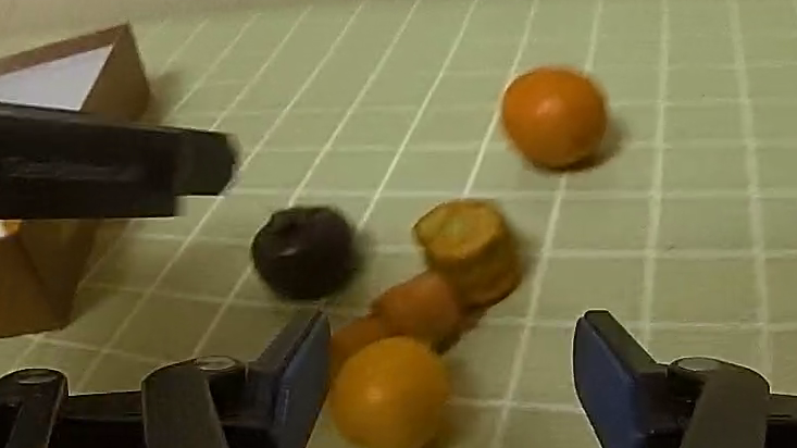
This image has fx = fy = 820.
### Compared with the right side of the image, does the left side show less or more of the small orange at column 551, row 110?
less

### Were the small orange at column 551, row 110 exchanged with an item placed at the very middle of the picture, in which direction, right or left, would the small orange at column 551, row 110 be carried?
left

